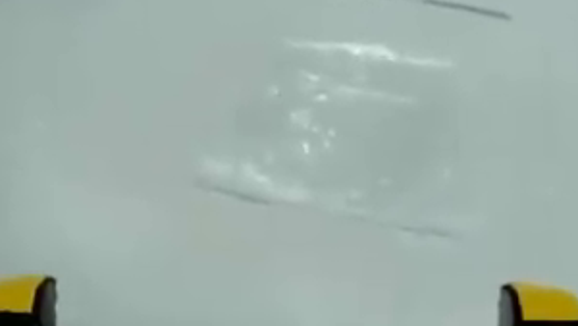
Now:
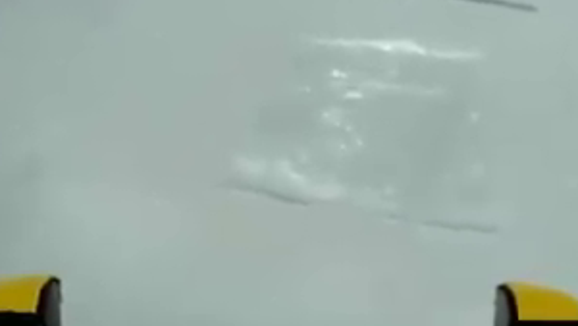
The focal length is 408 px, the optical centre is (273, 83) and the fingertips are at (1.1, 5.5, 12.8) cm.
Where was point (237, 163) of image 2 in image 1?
[206, 164]
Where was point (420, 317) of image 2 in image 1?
[392, 321]
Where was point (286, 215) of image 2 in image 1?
[256, 217]
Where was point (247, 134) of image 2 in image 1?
[216, 135]
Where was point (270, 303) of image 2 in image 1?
[238, 306]
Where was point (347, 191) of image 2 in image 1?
[314, 194]
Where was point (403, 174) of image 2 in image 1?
[371, 178]
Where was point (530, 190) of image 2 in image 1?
[501, 195]
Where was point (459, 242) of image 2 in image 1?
[428, 246]
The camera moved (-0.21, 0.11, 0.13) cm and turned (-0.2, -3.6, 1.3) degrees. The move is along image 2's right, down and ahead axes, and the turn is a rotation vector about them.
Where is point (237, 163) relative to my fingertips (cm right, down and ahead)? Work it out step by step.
Same point in image 1: (206, 164)
Lens distortion: small
With the camera's turn undone = (206, 164) rotated by (0.2, 3.6, -1.3) degrees = (234, 163)
Shift in x = 234 − 237 = -3 px, too small to triangulate
Depth by eye ≈ 26.0 cm
Right of the camera = (x − centre x) × depth ÷ focal length = (237 − 273) × 26.0 ÷ 408 = -2.3 cm
Down from the camera = (y − centre y) × depth ÷ focal length = (163 − 83) × 26.0 ÷ 408 = 5.1 cm
Offset = (right, down, depth) − fingertips = (-2.3, 5.1, 26.0) − (1.1, 5.5, 12.8) = (-3.4, -0.4, 13.2) cm
Would closing now pinch that exact spot? no
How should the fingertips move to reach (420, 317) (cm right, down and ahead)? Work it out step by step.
Same point in image 1: (392, 321)
Lens distortion: too large to triangulate
Depth by eye ≈ 16.0 cm
Right of the camera ≈ 6.9 cm
Down from the camera ≈ 11.0 cm
Offset = (right, down, depth) − fingertips = (6.9, 11.0, 16.0) − (1.1, 5.5, 12.8) = (5.8, 5.5, 3.2) cm
Would closing now pinch that exact spot? no
